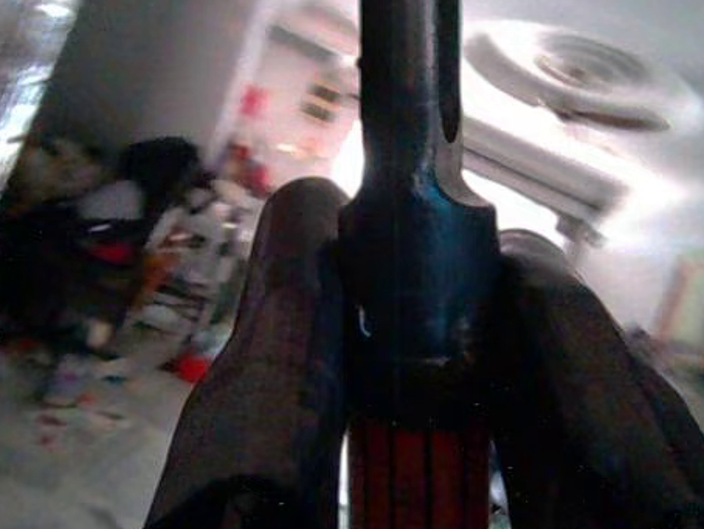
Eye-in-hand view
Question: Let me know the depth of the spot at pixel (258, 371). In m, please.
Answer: 0.063 m

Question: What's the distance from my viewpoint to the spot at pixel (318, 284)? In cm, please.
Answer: 7.5 cm

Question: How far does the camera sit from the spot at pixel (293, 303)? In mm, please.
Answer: 71 mm

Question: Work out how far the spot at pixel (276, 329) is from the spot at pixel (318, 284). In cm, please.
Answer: 0.9 cm

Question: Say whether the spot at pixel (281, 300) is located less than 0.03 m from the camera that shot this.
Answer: no

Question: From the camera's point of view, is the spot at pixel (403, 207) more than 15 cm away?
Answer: no

